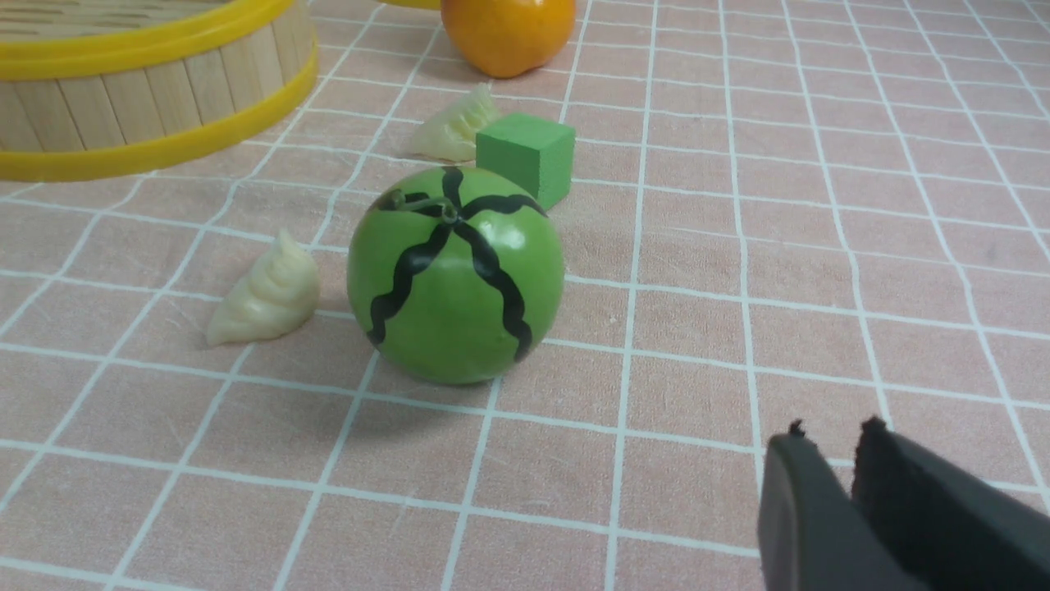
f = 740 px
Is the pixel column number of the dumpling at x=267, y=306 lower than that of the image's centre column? Yes.
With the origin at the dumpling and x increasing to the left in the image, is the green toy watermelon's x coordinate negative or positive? Negative.
